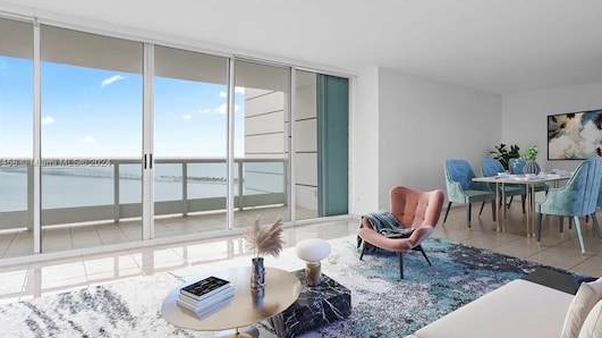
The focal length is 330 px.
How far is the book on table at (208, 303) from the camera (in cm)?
180.4
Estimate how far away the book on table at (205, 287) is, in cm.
189.5
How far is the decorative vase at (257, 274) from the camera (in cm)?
205.9
